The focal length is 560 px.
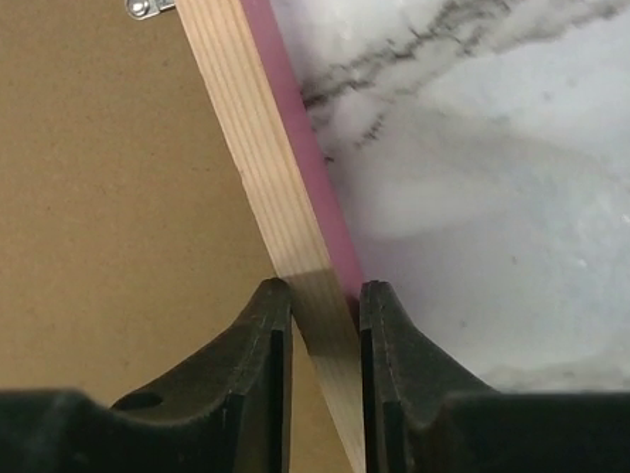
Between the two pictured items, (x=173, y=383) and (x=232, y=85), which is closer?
(x=173, y=383)

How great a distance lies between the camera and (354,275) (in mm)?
148

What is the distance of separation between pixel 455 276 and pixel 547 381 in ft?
0.133

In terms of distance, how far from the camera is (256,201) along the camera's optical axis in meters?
0.134

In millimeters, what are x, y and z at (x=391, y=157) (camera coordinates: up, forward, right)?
(21, 145, 20)

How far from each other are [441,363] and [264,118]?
0.069m

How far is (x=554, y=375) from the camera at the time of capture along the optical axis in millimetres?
153

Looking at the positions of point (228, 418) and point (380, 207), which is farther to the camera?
point (380, 207)

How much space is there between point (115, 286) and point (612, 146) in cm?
14.2

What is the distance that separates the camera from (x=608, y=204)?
134 mm

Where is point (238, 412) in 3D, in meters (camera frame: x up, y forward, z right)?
(-0.025, 0.079, -0.011)

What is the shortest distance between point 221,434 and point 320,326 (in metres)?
0.069

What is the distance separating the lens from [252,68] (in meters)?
0.126

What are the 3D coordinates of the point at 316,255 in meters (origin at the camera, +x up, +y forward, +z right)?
(-0.004, 0.133, 0.000)

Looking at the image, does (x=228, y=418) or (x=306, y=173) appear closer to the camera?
(x=228, y=418)

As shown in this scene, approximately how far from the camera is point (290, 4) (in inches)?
5.50

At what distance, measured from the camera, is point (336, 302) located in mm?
135

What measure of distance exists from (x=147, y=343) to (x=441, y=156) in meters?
0.103

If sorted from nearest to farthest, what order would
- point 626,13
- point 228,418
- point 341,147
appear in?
point 228,418 → point 626,13 → point 341,147

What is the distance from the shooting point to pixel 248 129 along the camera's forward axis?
0.130 m

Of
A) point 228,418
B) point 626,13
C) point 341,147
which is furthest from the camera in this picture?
point 341,147

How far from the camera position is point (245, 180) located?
0.133 m
